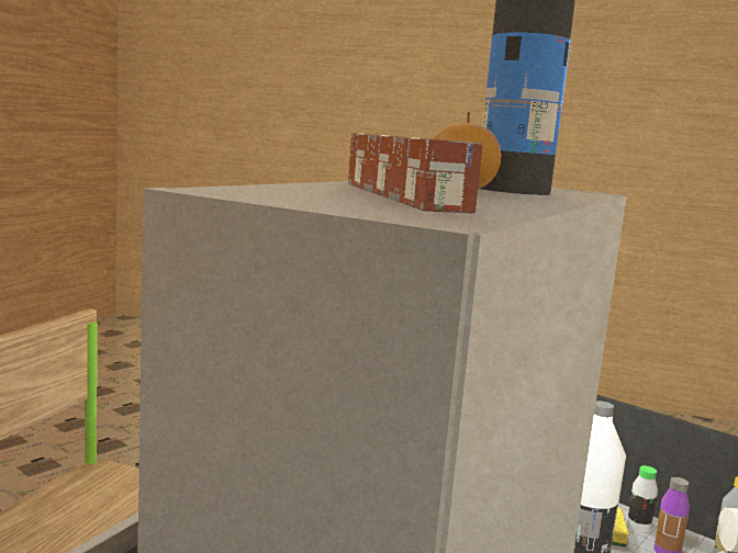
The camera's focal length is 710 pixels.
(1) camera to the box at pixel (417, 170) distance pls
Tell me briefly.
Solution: About 46.0 cm from the camera.
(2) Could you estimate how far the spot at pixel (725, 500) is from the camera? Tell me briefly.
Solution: About 126.5 cm.
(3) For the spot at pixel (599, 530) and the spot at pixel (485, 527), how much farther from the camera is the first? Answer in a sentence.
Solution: It's 65.4 cm deeper.
